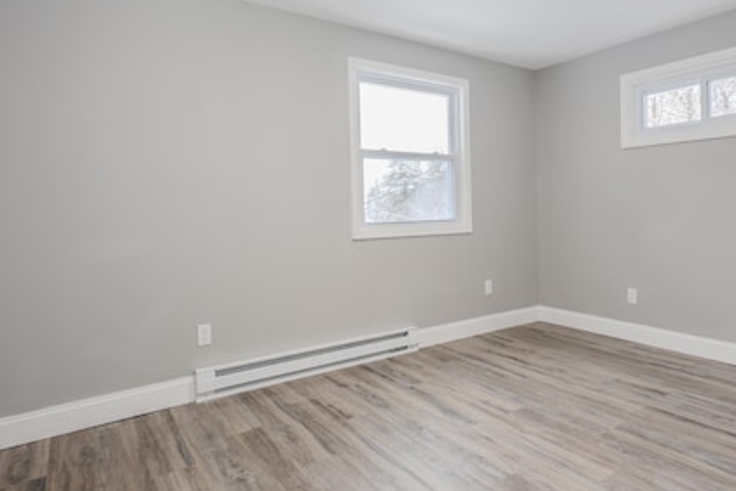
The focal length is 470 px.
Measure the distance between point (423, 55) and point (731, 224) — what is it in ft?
8.45

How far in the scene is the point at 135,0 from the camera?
2.64 metres

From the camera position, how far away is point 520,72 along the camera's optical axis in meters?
4.28

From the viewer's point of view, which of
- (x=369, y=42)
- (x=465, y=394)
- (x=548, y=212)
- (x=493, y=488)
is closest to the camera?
(x=493, y=488)

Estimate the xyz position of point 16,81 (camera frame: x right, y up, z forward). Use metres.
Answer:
(-1.71, 0.82, 2.39)

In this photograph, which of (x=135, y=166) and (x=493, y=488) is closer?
(x=493, y=488)

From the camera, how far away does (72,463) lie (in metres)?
2.28

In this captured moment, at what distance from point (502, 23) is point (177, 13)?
7.10ft

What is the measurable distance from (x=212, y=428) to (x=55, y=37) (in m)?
2.16

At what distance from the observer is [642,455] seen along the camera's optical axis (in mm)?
2071

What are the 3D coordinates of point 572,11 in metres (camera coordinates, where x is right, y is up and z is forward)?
(1.41, 1.61, 3.00)

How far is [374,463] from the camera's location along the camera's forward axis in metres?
2.14

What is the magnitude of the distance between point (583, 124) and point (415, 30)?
1756mm

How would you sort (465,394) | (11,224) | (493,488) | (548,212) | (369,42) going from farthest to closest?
(548,212) > (369,42) > (465,394) > (11,224) > (493,488)

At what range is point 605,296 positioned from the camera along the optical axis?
3907 millimetres

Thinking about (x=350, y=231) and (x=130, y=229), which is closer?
(x=130, y=229)

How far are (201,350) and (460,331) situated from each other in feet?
6.81

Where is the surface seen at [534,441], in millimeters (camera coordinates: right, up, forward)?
(803, -926, 2259)

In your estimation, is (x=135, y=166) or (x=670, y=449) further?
(x=135, y=166)

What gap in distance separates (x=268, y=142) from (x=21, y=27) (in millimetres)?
1328

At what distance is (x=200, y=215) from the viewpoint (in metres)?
2.88

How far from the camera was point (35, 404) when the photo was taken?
2.53 meters

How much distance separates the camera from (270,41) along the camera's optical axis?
3.04 metres
